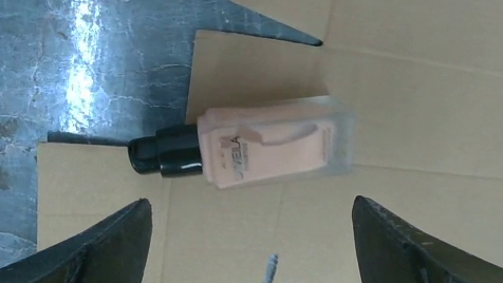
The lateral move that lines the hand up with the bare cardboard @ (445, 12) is 10 cm right.
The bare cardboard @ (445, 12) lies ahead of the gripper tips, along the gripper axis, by 11 cm.
